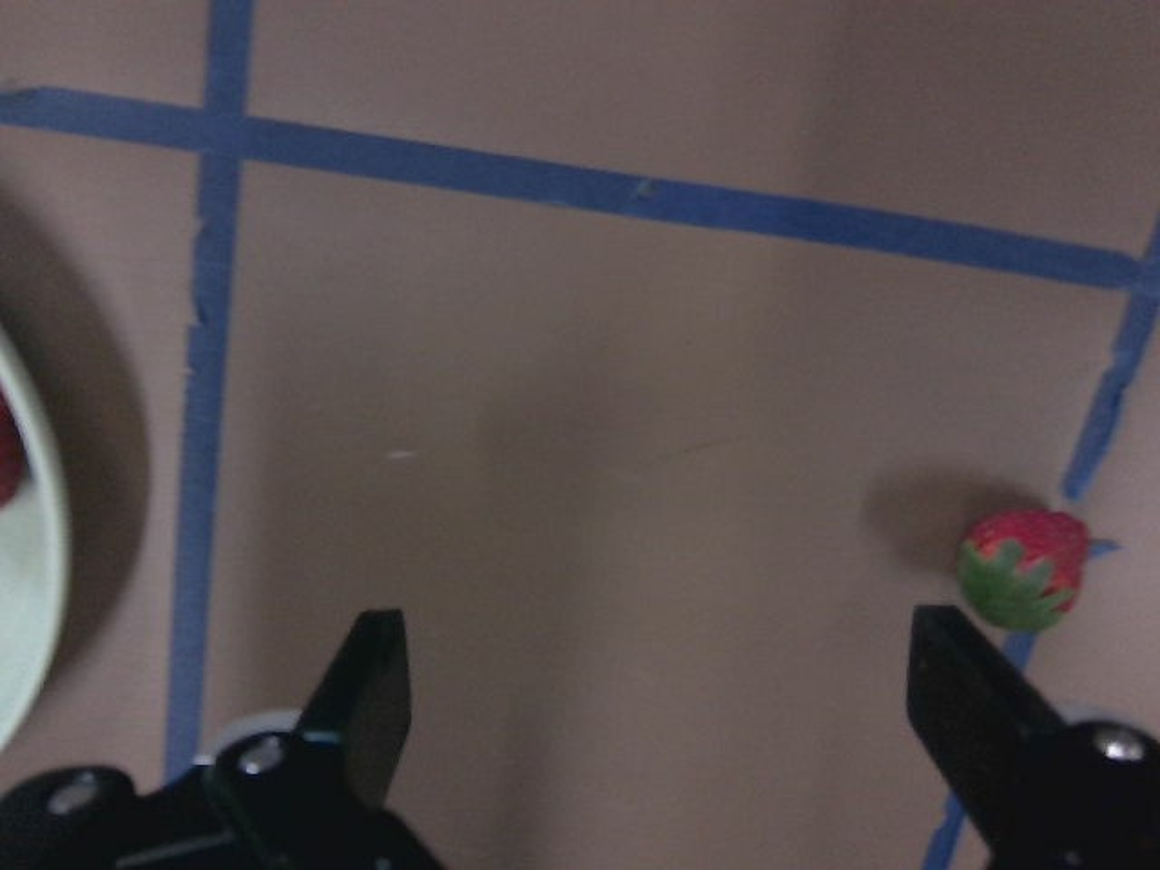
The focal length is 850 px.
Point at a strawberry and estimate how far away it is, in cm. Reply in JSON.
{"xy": [1021, 560], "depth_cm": 21.7}
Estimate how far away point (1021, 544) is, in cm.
21.8
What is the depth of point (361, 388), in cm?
21.6
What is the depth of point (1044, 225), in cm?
21.5
